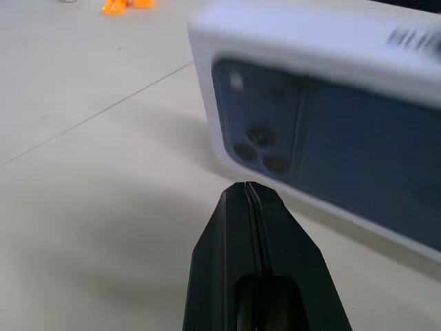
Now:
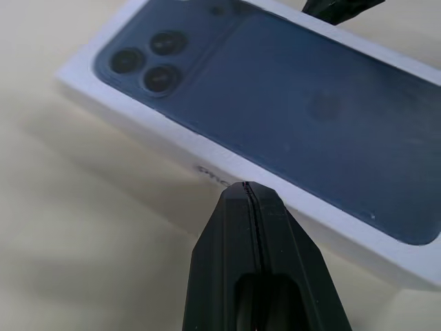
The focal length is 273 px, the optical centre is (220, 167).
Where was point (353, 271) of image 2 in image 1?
out of view
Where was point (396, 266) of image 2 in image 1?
out of view
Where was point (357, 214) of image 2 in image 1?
out of view
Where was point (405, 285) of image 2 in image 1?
out of view
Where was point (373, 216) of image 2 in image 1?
out of view
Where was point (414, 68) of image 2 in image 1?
out of view
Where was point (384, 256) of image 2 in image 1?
out of view
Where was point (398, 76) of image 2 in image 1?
out of view
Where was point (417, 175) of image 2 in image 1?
out of view
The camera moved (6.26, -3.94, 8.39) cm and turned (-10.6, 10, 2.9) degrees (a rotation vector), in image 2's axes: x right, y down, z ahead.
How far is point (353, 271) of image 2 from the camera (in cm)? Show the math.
Same point in image 1: out of view, so can't triangulate
Depth by eye ≈ 11.0 cm
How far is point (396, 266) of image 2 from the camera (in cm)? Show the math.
Same point in image 1: out of view, so can't triangulate
Depth by eye ≈ 9.0 cm
